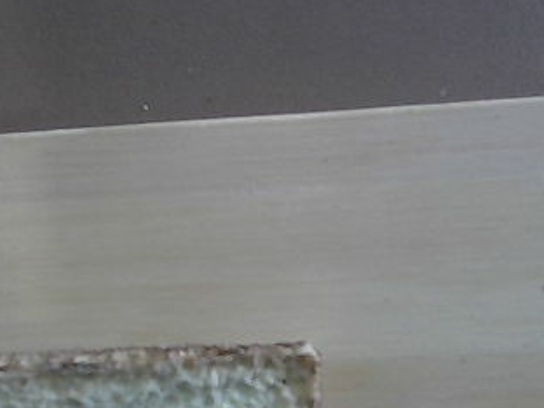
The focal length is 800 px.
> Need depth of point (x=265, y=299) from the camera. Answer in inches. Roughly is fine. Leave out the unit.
7
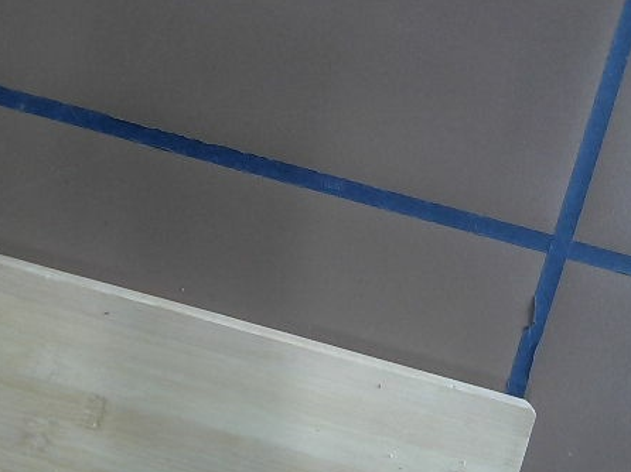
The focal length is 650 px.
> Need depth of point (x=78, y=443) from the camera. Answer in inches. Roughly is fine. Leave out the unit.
13
